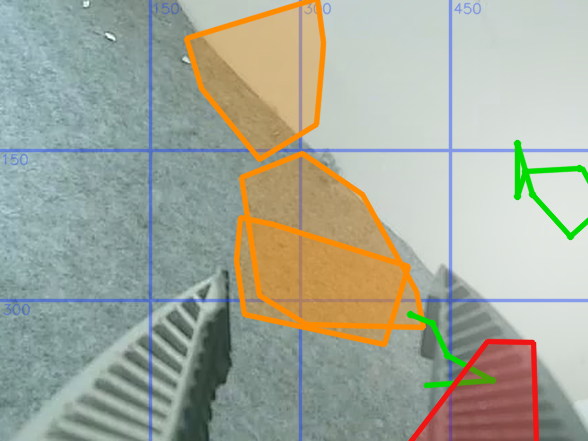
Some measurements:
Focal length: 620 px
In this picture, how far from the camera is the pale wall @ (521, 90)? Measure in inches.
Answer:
It's roughly 18.8 inches from the lens.
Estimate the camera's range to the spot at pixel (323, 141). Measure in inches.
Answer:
Its depth is about 19.8 inches.
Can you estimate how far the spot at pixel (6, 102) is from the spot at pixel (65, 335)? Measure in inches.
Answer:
approx 6.0 inches
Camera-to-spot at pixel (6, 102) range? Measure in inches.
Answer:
Roughly 14.1 inches from the viewpoint.
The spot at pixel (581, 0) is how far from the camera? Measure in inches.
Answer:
17.2 inches from the camera.
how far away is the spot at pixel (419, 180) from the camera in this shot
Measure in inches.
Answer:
21.5 inches, roughly.
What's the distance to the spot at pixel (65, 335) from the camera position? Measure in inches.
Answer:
The depth is 11.3 inches.
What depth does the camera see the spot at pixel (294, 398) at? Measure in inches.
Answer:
About 12.9 inches from the camera.
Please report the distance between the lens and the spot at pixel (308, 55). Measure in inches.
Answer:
22.7 inches.
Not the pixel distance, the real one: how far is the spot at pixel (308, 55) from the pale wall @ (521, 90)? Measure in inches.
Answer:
~7.8 inches
